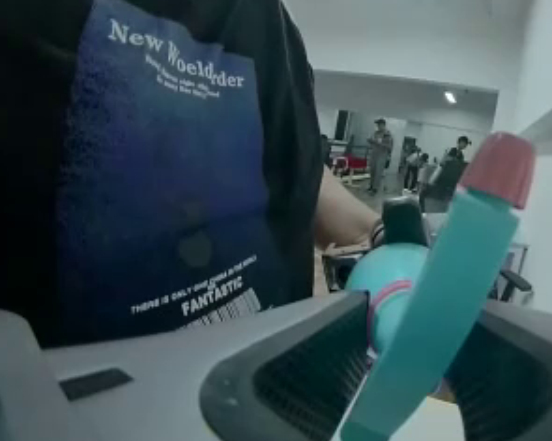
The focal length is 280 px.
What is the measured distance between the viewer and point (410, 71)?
112.16 inches

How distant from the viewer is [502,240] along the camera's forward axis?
0.056 m

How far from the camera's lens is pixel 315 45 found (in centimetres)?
370.4

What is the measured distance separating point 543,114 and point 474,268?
1.337 m

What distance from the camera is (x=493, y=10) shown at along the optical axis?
193.3cm

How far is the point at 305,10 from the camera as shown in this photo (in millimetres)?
3737

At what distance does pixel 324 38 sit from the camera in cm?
359.3

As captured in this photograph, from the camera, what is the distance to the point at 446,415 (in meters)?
0.425

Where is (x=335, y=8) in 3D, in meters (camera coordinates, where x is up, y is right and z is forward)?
(3.075, 0.624, 3.403)

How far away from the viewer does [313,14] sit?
3664mm

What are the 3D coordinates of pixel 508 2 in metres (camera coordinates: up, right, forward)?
(2.316, 2.239, 1.681)

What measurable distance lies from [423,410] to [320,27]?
4.507 meters

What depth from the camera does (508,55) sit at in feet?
6.628

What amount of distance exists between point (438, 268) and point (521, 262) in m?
1.884

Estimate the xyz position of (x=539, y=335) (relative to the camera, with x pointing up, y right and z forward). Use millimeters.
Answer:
(-37, 67, 54)
